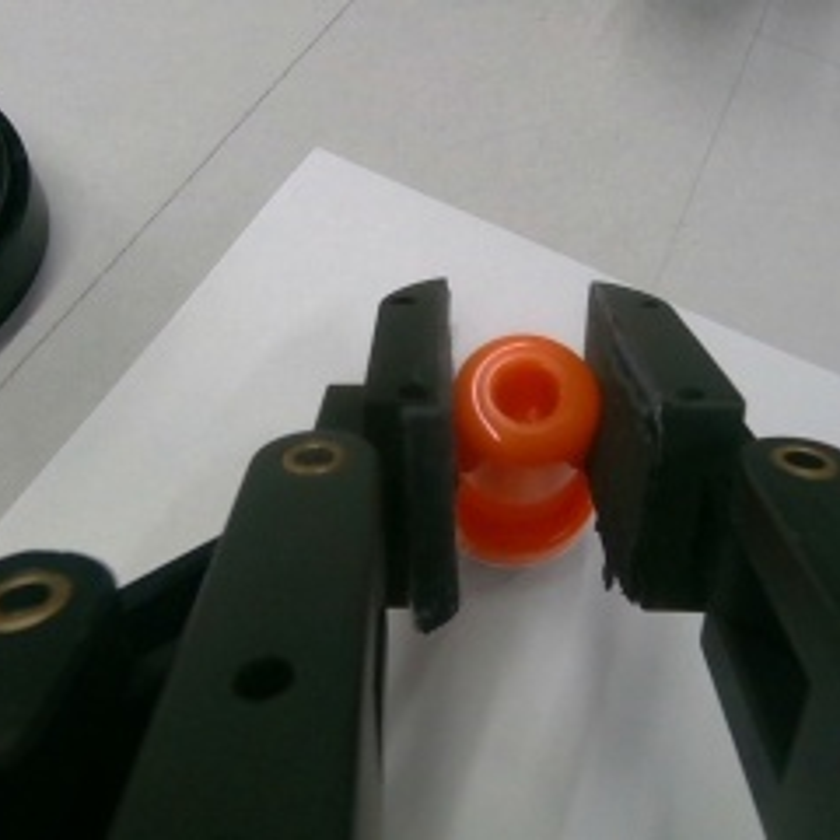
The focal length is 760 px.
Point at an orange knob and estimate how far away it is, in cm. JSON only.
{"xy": [523, 383], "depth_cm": 9.7}
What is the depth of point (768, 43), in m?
0.20
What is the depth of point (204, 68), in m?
0.16
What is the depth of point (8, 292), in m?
0.13
